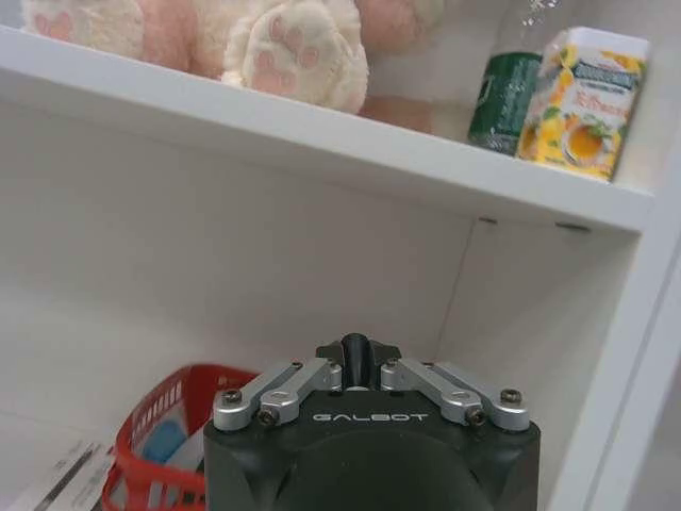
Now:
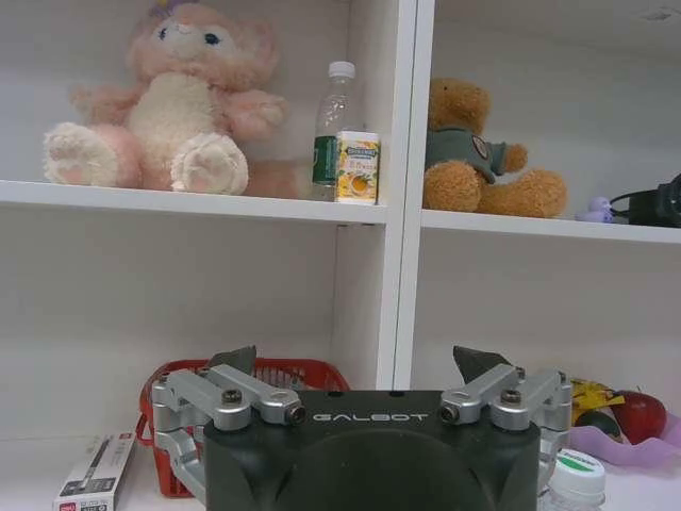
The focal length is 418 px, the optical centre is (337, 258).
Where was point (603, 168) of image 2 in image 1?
out of view
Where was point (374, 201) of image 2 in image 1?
[607, 182]
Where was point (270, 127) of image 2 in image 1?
[417, 23]
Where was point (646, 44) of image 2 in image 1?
out of view
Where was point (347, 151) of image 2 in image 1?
[575, 70]
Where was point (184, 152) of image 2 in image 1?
[256, 14]
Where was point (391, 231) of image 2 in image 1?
[647, 250]
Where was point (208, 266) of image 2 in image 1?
[273, 241]
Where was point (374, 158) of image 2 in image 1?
[629, 92]
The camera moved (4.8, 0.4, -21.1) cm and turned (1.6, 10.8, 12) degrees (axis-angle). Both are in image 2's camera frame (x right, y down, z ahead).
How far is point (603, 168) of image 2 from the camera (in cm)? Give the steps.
Match in image 1: out of view, so can't triangulate
Depth by eye: about 75.0 cm
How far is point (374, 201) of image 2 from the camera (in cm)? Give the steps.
Match in image 1: (607, 182)
Lens distortion: small
With the camera's turn undone = (607, 182) rotated by (-1.6, -10.8, -12) degrees = (488, 159)
Disparity in x = 488 - 374 = 114 px
Pixels from centre = 488 - 337 = 151 px
Depth = (focal length * move right - pixels from centre * move ahead) / disparity = (418 * 4.8 - 151 * (-21.1)) / 114 = (2006.4 - (-3186.1)) / 114 = 5192.5 / 114 = 45.5 cm
